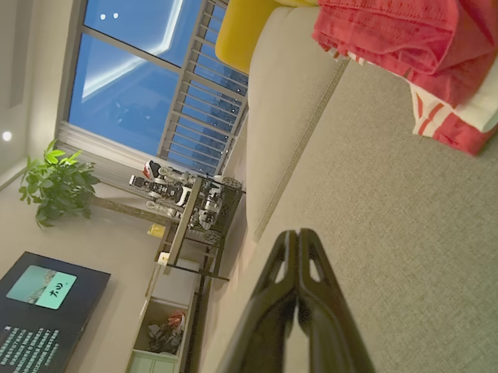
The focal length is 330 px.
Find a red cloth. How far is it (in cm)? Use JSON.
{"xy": [413, 13], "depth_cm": 17.4}
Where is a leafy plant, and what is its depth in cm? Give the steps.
Pixel: (59, 180)
Edges: (48, 226), (66, 156)
Apparent size = √((66 - 48)² + (226 - 156)²) = 72 px
Real size ≈ 76.1 cm
Distance = focal length · real size / apparent size = 330 · 76.1 / 72 = 348.8 cm
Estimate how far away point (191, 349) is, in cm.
249.5
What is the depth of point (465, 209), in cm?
17.1
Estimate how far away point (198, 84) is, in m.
3.741
